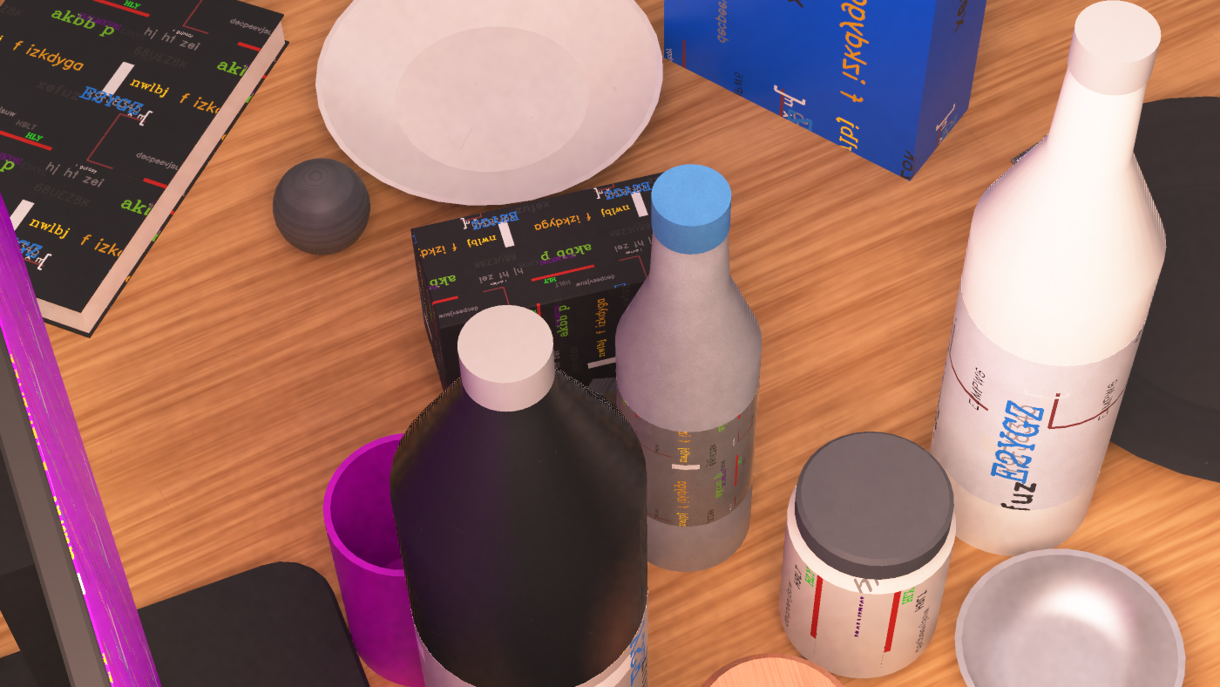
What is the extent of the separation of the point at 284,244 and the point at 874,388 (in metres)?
0.304

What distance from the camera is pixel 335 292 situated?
109.7cm

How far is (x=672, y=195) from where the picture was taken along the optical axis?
32.70 inches

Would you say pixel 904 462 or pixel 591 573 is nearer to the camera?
pixel 591 573

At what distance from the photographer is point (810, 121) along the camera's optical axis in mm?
1145

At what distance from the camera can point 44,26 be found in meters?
1.175

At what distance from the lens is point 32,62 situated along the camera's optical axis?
1.160 meters

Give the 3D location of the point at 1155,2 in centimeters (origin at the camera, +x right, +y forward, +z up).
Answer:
(29.5, 120.2, 18.5)

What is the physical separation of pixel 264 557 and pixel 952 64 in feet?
1.351

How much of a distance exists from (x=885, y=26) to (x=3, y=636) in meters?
0.496

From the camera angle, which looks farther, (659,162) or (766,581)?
(659,162)

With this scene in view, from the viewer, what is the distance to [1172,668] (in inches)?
37.23

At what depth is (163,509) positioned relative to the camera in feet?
3.363

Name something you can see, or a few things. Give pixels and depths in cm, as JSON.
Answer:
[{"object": "ball", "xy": [321, 207], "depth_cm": 107.4}]

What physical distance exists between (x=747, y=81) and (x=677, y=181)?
331 mm

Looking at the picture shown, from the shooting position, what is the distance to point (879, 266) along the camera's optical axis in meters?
1.100

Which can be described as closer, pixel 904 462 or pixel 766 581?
pixel 904 462

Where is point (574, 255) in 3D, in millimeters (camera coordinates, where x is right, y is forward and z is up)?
(-16, 1011, 40)
